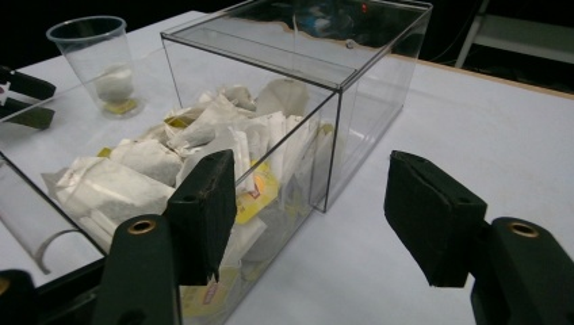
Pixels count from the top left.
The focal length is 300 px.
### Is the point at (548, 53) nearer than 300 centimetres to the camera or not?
Yes

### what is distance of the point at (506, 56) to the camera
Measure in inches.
68.2 inches

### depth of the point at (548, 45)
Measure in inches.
53.0 inches

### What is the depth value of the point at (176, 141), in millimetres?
205 millimetres

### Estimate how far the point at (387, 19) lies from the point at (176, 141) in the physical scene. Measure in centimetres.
23.8 centimetres

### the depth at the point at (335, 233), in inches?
8.7 inches

